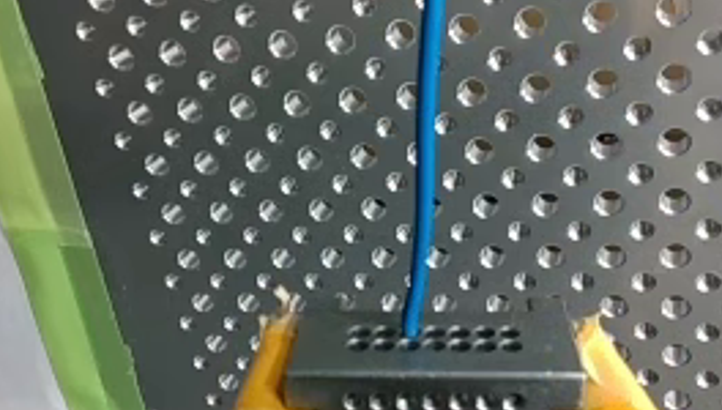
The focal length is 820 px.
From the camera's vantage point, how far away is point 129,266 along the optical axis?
0.335 metres

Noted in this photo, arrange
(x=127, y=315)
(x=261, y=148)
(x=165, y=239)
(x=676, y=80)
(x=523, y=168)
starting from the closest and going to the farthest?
(x=676, y=80) → (x=523, y=168) → (x=261, y=148) → (x=165, y=239) → (x=127, y=315)

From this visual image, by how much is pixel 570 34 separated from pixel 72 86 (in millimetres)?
175

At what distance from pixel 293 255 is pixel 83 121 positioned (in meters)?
0.090

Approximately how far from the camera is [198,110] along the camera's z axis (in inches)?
11.60

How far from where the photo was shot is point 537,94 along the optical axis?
9.98 inches

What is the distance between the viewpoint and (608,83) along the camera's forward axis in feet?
0.802

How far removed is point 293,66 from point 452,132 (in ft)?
0.184

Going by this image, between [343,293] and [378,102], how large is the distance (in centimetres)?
8.0

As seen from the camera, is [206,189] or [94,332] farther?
[94,332]

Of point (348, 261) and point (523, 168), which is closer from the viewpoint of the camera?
point (523, 168)

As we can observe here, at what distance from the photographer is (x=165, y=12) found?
0.277 m

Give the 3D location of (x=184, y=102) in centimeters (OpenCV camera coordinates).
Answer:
(-6.1, -3.5, 29.2)

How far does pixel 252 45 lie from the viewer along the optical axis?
0.897ft

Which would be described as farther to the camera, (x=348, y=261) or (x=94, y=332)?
(x=94, y=332)

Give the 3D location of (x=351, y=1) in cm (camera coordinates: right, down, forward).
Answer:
(-0.3, -6.2, 25.6)

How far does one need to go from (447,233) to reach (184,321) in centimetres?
12.4

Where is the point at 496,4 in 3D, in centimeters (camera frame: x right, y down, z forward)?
(4.0, -5.9, 24.3)

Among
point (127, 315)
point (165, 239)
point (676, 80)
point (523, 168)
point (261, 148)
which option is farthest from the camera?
point (127, 315)

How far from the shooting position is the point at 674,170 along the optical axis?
24.9cm

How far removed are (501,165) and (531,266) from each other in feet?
0.128

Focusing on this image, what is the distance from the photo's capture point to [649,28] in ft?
0.763

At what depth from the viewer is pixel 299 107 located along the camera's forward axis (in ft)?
0.924
